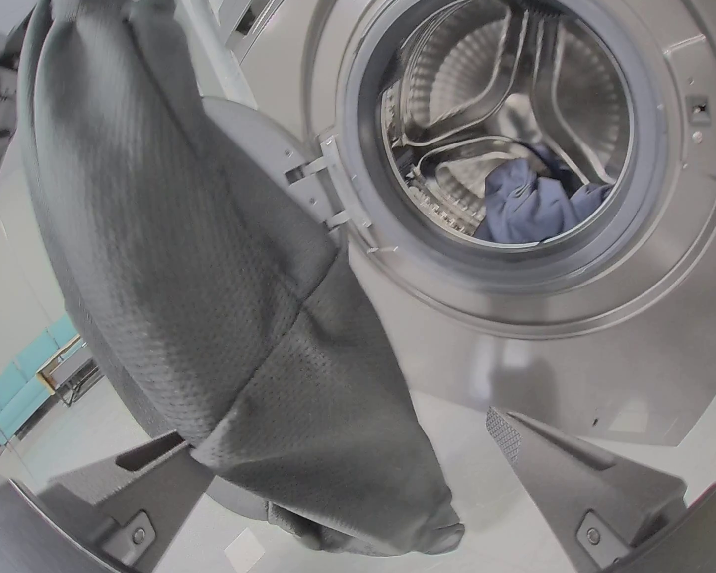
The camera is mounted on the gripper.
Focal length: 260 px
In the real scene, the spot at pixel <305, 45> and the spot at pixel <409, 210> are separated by 26 centimeters, point to point.
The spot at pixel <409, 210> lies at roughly 35 centimeters from the camera.
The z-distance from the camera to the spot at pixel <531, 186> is 33 centimeters.
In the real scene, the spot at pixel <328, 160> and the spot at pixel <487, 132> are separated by 32 centimeters, point to point.
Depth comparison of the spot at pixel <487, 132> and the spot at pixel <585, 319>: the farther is the spot at pixel <487, 132>.
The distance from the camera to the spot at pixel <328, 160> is 32 centimeters.
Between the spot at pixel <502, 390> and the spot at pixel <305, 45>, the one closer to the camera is the spot at pixel <305, 45>.
